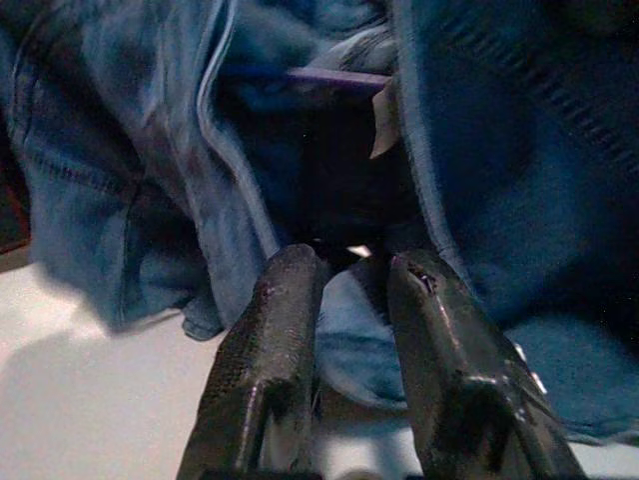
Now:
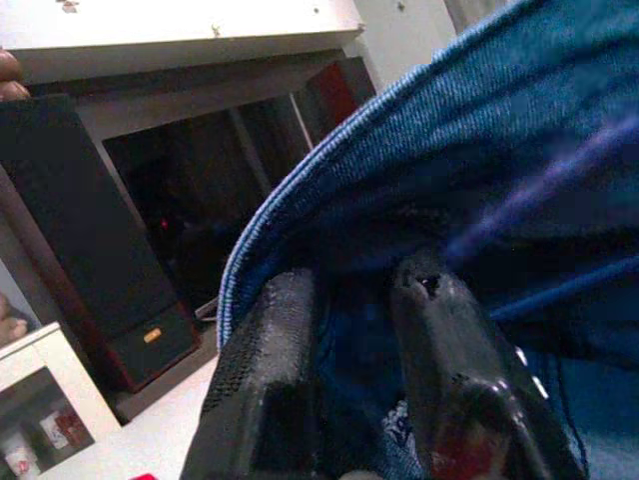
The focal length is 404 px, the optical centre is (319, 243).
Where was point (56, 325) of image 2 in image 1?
out of view
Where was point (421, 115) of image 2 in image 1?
moved
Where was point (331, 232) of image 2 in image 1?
moved
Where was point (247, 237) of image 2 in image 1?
moved
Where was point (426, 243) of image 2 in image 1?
moved
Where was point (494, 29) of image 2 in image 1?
on the gripper
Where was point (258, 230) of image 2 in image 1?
moved
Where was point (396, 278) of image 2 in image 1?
on the gripper
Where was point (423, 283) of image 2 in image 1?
on the gripper
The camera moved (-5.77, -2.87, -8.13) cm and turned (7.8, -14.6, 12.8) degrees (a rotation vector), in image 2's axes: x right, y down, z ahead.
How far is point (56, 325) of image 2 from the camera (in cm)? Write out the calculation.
Match in image 1: out of view, so can't triangulate
Depth: about 99.5 cm
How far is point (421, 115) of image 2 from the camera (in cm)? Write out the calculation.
Match in image 1: it moved, so can't triangulate
Depth: about 7.3 cm
